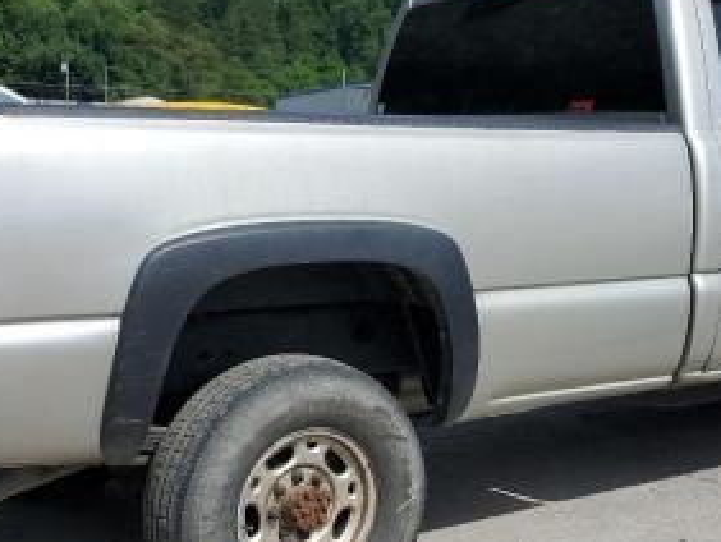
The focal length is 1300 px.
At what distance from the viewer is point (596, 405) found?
190 inches

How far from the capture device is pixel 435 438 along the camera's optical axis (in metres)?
5.94

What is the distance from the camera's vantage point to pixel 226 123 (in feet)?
11.4

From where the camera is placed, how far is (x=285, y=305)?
13.0ft

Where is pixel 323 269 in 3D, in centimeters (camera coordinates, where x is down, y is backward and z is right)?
(0, -387, -11)

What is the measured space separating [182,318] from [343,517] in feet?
2.69

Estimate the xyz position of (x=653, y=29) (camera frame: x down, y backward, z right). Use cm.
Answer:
(-86, -469, 105)

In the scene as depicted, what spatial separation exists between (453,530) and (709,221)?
1.43 meters

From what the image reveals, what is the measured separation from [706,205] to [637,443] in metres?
1.73

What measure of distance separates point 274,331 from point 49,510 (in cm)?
142

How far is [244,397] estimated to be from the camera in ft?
11.4

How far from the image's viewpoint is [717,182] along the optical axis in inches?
177

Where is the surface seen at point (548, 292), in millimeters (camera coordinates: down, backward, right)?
(69, -4094, 597)

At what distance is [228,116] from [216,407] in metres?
0.78

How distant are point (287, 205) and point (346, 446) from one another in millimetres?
711

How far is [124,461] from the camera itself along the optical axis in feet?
11.3

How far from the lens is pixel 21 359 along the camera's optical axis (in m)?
3.18

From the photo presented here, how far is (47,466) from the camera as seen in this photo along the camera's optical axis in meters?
3.41
